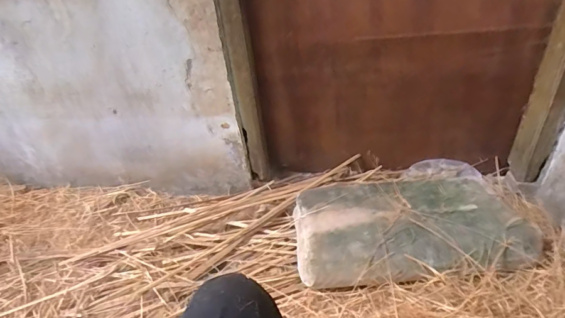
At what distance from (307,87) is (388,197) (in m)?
0.429

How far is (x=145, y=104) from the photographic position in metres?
1.154

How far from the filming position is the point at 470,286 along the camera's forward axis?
0.874 metres

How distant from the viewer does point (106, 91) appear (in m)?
1.162

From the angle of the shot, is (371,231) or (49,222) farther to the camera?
(49,222)

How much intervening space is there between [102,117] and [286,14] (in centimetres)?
67.9

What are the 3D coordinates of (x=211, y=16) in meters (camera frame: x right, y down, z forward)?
(-0.188, -0.376, 0.974)

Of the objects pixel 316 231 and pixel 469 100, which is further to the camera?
pixel 469 100

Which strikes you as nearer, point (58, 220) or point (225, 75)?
point (225, 75)

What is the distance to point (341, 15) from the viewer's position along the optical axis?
1.064m

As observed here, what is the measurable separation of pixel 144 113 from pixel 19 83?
1.397ft

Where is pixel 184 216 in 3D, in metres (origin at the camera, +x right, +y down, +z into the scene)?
(-0.320, 0.188, 1.211)

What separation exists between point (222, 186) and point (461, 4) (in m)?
0.907

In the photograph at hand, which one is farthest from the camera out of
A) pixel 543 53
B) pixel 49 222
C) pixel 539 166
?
pixel 49 222

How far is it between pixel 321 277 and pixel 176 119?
2.108 ft

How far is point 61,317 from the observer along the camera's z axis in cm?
99.3

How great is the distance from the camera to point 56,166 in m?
1.382

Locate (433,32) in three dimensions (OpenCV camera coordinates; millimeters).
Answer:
(412, -345, 1009)

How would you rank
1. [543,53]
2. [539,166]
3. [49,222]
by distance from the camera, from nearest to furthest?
[543,53] < [539,166] < [49,222]

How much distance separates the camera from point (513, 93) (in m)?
1.066

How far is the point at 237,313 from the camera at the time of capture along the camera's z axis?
0.472 m

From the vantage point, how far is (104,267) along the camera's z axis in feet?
3.517

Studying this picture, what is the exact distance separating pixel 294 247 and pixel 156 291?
1.312 ft
